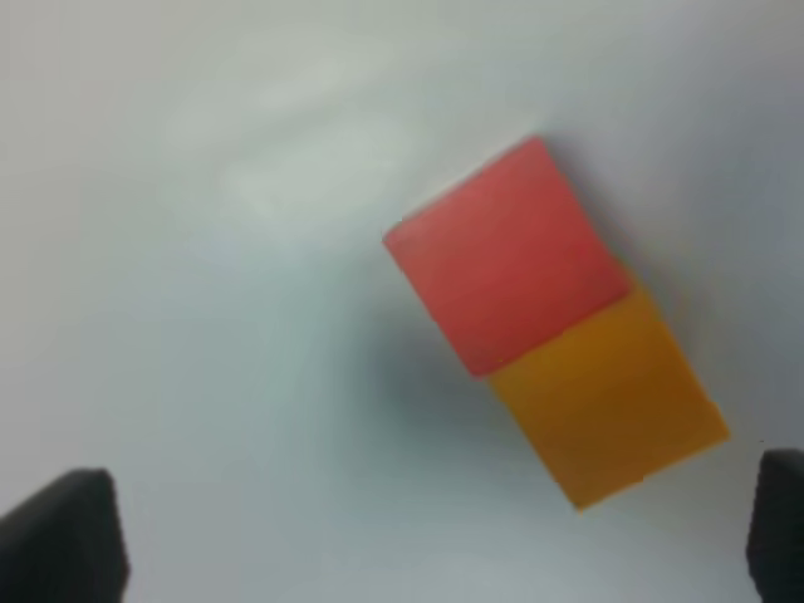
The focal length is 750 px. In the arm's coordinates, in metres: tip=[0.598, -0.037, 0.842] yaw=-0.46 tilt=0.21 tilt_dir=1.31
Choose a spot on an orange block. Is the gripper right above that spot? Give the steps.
Orange block: at (607, 401)
Where the gripper would land: (429, 356)
Offset right in the picture ≈ 0.039 m
Offset up in the picture ≈ -0.001 m
Picture right, in the arm's axes = (cos(yaw), sin(yaw)) = (cos(-0.46), sin(-0.46)) = (0.896, -0.444)
Picture up, in the arm's axes = (-sin(yaw), cos(yaw)) = (0.444, 0.896)
Move = offset right × picture right + offset up × picture up = 0.039 × (0.896, -0.444) + (-0.001) × (0.444, 0.896) = (0.035, -0.018) m
Target = tip + move = (0.598, -0.037) + (0.035, -0.018) = (0.633, -0.055) m
Length of the move = √(0.035² + (-0.018)²) = 0.039 m
Lined up (within 0.02 m)? 0.039 ≥ 0.02, so no
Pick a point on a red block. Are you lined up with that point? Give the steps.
Red block: at (506, 263)
Where the gripper would land: (429, 356)
Offset right in the picture ≈ 0.017 m
Offset up in the picture ≈ 0.031 m
Picture right, in the arm's axes = (cos(yaw), sin(yaw)) = (cos(-0.46), sin(-0.46)) = (0.896, -0.444)
Picture up, in the arm's axes = (-sin(yaw), cos(yaw)) = (0.444, 0.896)
Move = offset right × picture right + offset up × picture up = 0.017 × (0.896, -0.444) + 0.031 × (0.444, 0.896) = (0.029, 0.020) m
Target = tip + move = (0.598, -0.037) + (0.029, 0.020) = (0.627, -0.017) m
Length of the move = √(0.029² + 0.020²) = 0.035 m
Lined up (within 0.02 m)? 0.035 ≥ 0.02, so no
